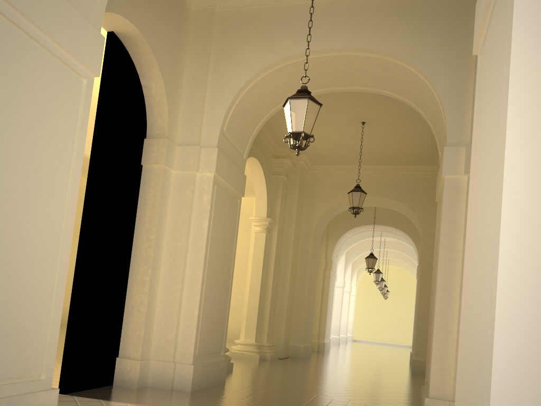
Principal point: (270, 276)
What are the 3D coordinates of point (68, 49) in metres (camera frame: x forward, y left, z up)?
(4.29, 1.87, 2.10)

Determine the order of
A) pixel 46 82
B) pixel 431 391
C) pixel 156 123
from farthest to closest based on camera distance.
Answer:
pixel 156 123 → pixel 431 391 → pixel 46 82

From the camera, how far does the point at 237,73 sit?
7.75 m

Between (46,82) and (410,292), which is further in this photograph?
(410,292)

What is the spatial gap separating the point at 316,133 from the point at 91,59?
30.5 feet

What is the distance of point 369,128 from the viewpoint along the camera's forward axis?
12474 mm

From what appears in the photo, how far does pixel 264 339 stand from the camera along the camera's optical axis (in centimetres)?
1409

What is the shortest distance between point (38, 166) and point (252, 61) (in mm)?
4786

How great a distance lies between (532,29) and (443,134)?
520 cm

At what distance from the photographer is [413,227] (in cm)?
1934

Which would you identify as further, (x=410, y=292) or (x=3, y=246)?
(x=410, y=292)

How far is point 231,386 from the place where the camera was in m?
8.34

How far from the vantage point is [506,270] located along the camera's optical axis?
218cm

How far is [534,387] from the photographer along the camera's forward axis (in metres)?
2.10

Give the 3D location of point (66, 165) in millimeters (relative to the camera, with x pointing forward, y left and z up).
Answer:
(4424, 1947, 1062)

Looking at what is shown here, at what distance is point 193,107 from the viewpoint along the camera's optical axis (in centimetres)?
780

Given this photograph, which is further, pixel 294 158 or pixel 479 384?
pixel 294 158

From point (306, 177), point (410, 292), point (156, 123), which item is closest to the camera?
point (156, 123)

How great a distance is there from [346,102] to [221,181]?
4854mm

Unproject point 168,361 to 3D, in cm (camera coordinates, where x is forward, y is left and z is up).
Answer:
(742, 163, -135)

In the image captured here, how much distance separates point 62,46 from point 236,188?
15.1 ft

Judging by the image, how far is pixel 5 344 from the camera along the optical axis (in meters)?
3.89

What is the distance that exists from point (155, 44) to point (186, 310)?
4.11 metres
